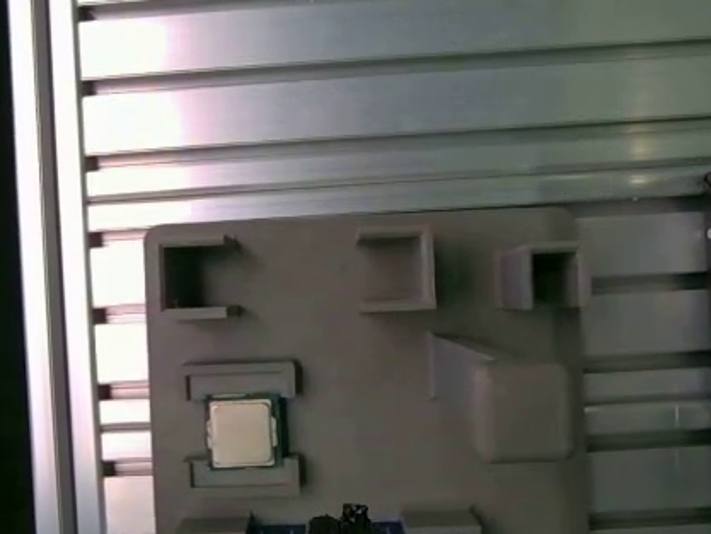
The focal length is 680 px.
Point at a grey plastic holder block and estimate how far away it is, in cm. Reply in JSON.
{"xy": [207, 381], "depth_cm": 33.3}
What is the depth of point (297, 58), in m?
0.349
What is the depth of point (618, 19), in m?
0.342
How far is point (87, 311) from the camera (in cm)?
35.2
